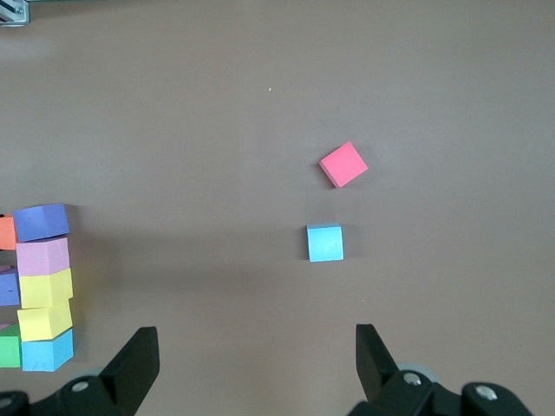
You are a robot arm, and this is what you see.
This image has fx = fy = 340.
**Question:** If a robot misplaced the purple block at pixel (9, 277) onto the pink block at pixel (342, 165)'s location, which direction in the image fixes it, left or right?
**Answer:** left

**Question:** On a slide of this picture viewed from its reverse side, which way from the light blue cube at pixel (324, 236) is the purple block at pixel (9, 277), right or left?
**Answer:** right

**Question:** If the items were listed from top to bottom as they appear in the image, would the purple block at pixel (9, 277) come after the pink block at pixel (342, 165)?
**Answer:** yes

